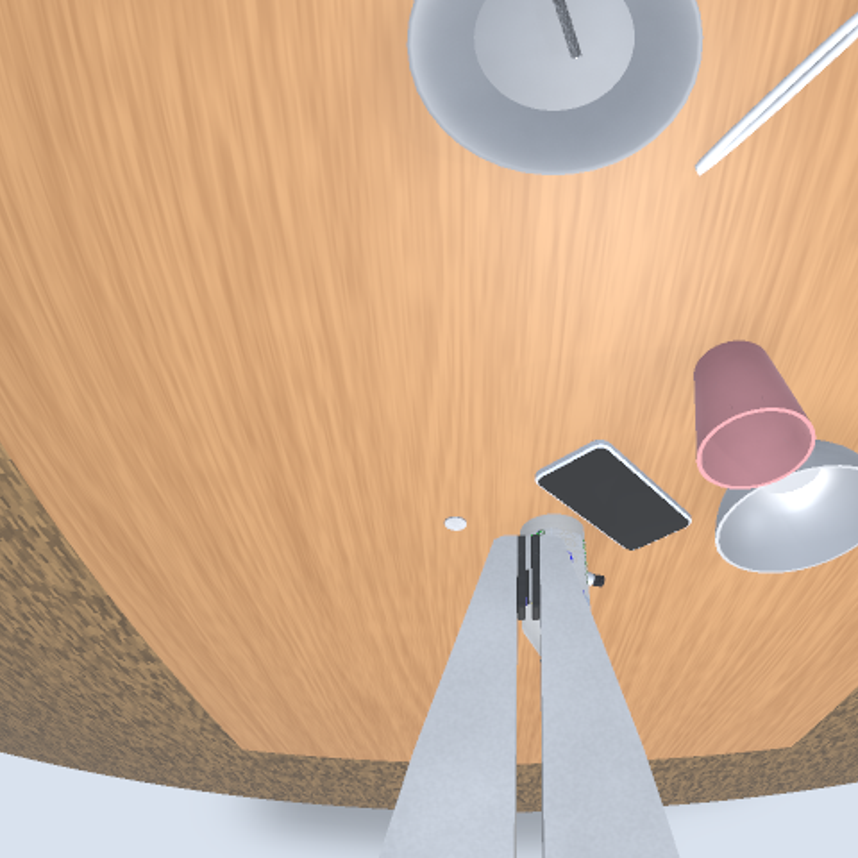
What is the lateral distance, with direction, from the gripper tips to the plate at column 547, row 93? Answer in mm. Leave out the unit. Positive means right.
12
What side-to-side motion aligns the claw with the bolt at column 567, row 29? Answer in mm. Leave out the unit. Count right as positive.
20
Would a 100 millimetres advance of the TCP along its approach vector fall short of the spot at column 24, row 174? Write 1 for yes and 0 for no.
1
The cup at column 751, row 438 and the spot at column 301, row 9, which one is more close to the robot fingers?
spot at column 301, row 9
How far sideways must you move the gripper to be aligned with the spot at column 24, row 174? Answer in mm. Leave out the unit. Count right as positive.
-315
